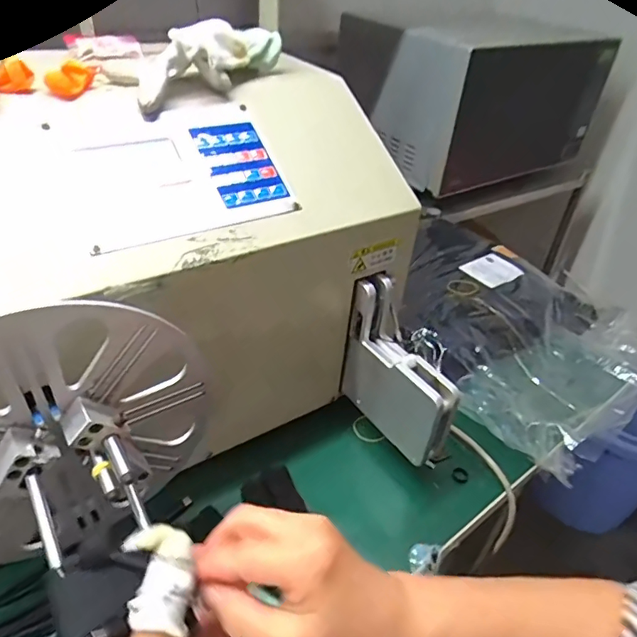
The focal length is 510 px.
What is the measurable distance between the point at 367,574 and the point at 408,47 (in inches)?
32.32

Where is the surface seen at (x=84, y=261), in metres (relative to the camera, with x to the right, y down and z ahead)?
(-0.152, -0.037, 0.331)

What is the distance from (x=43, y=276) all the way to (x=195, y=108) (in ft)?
0.624

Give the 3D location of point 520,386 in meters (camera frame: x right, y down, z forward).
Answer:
(0.246, 0.083, 0.614)

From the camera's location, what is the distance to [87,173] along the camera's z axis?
1.189ft

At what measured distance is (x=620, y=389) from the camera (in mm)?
623

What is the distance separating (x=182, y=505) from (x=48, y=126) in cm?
32.9

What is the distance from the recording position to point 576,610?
0.316 m

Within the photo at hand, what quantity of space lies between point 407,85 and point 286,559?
0.819 m

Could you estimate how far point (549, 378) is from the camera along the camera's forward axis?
61.8cm

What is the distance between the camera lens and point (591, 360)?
66.8 centimetres

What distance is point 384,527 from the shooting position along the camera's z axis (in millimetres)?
529

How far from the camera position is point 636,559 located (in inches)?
53.63

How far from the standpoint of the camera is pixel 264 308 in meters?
0.608

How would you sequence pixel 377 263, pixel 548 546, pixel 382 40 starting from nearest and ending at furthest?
pixel 377 263 < pixel 382 40 < pixel 548 546

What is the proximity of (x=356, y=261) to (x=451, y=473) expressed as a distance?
236mm

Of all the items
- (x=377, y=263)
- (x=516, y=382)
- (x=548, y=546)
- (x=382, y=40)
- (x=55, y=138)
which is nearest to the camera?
(x=55, y=138)

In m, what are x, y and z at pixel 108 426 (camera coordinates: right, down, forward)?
(-0.131, 0.068, 0.316)

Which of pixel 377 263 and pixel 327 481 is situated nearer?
pixel 377 263

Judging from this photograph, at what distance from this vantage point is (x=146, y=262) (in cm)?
34.7

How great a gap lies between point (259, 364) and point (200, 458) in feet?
0.581

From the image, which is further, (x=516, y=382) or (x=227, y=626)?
(x=516, y=382)
